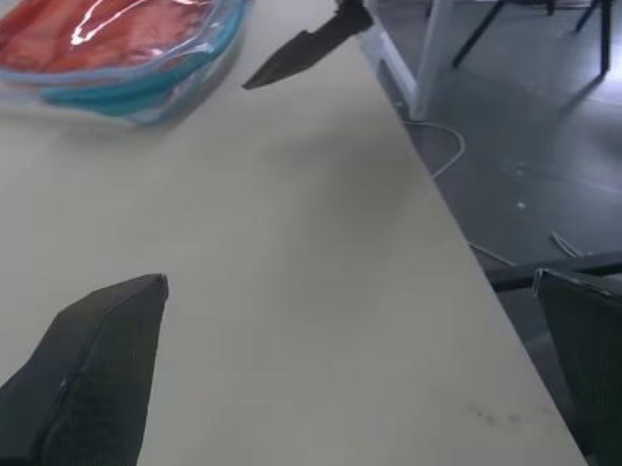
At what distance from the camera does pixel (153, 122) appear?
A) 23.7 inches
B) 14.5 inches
B) 14.5 inches
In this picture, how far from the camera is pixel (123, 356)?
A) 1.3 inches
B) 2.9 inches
B) 2.9 inches
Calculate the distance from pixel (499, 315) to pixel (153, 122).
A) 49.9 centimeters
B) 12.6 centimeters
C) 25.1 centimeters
C) 25.1 centimeters
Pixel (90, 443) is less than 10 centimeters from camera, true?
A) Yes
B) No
A) Yes
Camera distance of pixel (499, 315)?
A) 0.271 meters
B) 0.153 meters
A) 0.271 meters
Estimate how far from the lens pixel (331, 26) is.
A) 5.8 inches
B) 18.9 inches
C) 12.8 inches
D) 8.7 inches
C) 12.8 inches
